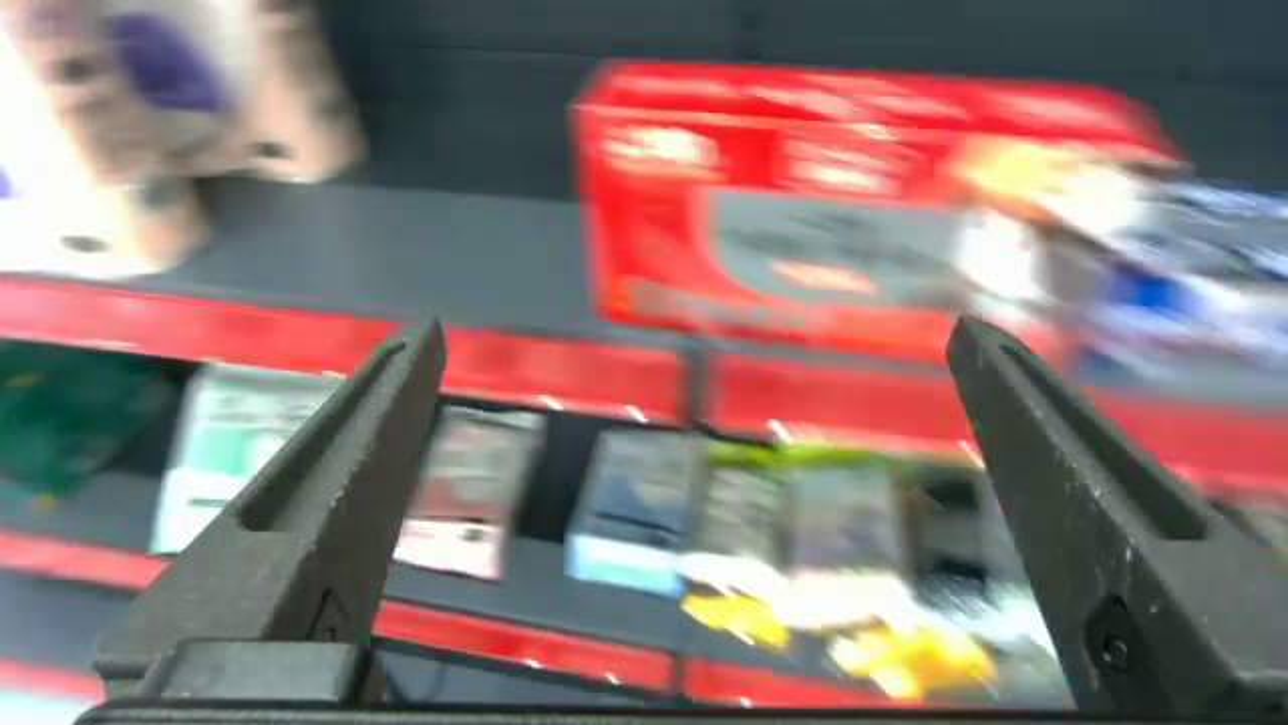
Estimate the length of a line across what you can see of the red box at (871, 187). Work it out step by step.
True span ≈ 13.0 cm
Edges: (863, 351), (878, 75)
Span in the image = √((878 - 863)² + (351 - 75)²) = 276 px
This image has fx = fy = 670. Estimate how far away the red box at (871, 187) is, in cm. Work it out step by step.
Distance = focal length × true span / span in the image = 670 × 13.0 / 276 = 31.6 cm
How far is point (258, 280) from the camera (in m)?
0.41
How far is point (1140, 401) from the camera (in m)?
0.31
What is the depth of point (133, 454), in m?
0.85
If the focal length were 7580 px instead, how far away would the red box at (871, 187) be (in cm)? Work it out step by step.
Distance = focal length × true span / span in the image = 7580 × 13.0 / 276 = 357.0 cm
